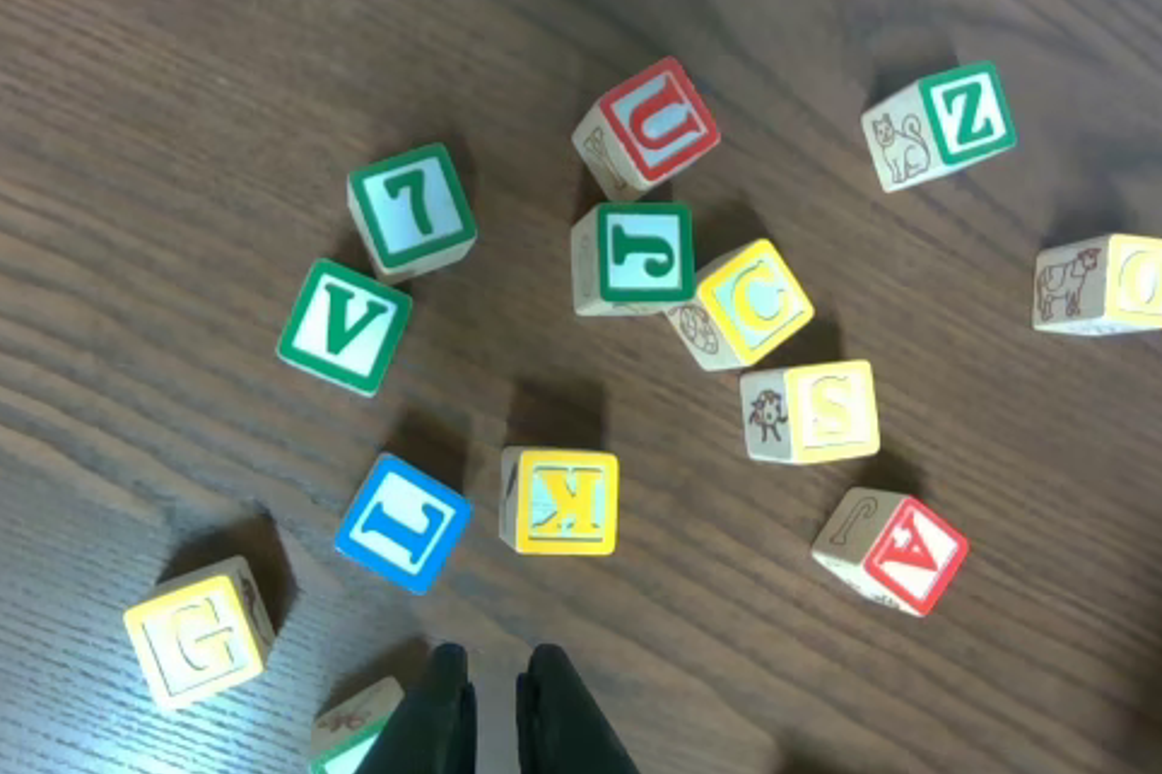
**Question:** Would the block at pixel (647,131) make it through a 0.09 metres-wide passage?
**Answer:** Yes

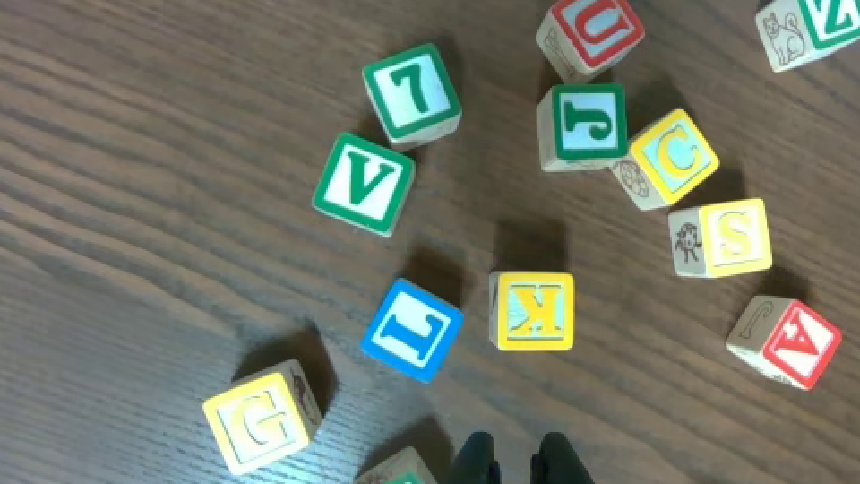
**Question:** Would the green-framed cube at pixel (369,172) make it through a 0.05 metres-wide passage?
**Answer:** Yes

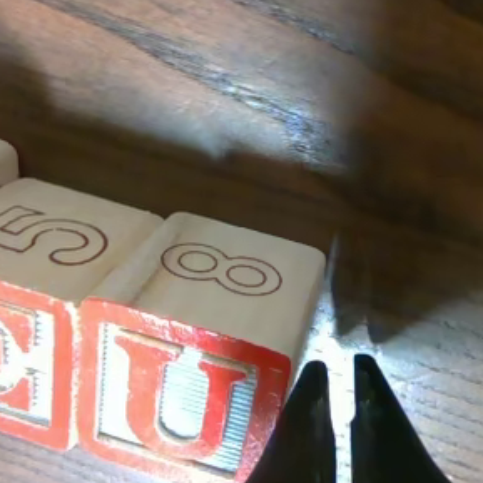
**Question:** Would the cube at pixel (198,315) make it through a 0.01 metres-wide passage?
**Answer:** No

